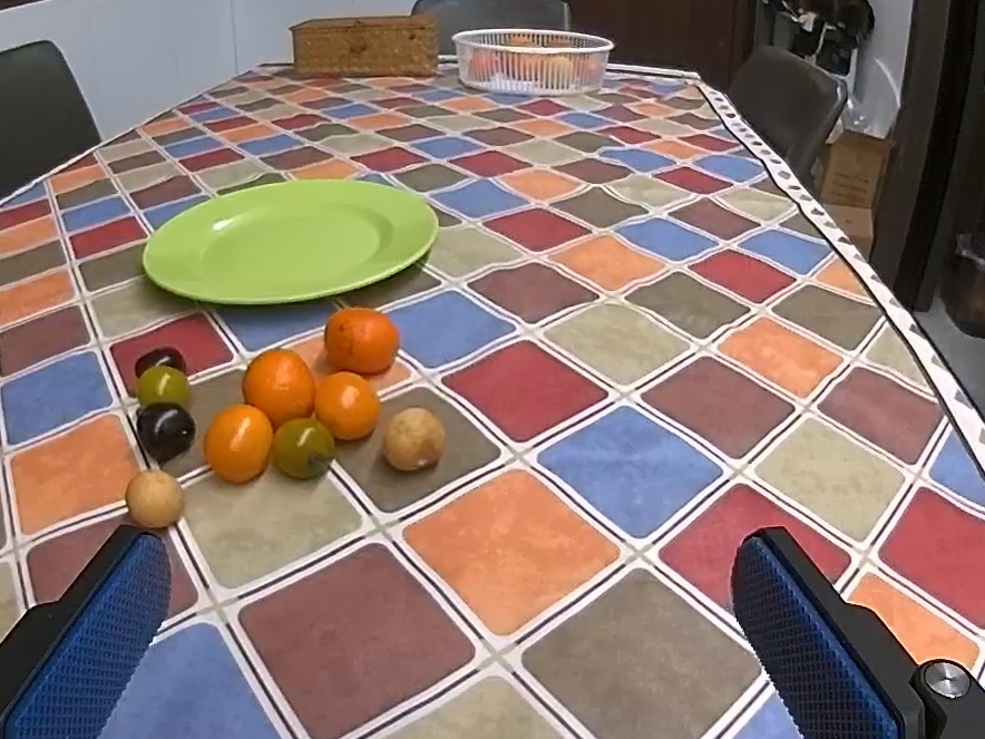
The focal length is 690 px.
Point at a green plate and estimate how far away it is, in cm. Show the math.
Location: (283, 239)
Opposite edges: (143, 261), (437, 222)
Span in pixels = √((437 - 143)² + (261 - 222)²) = 297 px
True span ≈ 21.9 cm
Distance from the camera = focal length · true span / span in pixels = 690 · 21.9 / 297 = 50.9 cm
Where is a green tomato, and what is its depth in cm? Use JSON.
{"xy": [159, 385], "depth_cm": 32.6}
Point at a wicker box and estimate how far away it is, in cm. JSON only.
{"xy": [358, 42], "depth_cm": 111.4}
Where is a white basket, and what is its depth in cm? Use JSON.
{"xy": [518, 62], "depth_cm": 97.8}
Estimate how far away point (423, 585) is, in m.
0.251
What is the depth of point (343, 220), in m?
0.547
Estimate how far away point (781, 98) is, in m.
0.813
